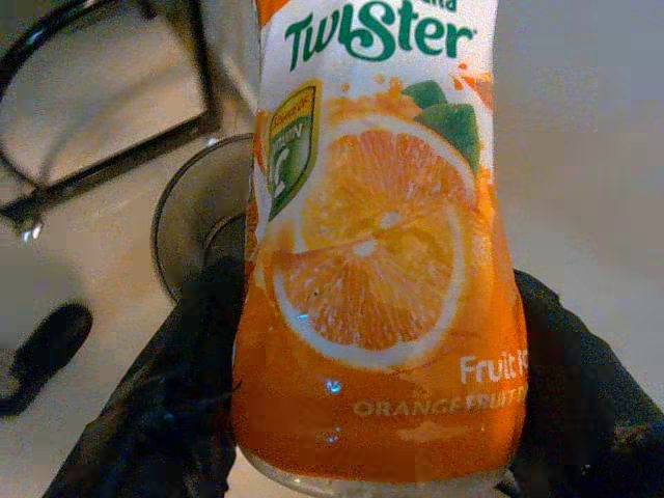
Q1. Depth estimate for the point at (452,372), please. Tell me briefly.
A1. Depth: 6.0 centimetres.

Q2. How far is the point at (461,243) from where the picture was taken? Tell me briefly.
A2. Maybe 6.4 centimetres.

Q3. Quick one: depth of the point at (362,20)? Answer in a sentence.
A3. It's 6.9 centimetres away.

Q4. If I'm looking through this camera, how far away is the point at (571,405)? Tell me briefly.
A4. Close to 6.1 centimetres.

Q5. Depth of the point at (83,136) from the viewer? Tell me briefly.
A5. Approximately 65.8 centimetres.

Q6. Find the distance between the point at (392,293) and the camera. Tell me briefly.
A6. Approximately 6.2 centimetres.

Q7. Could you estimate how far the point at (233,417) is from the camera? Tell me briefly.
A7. Somewhere near 6.6 centimetres.

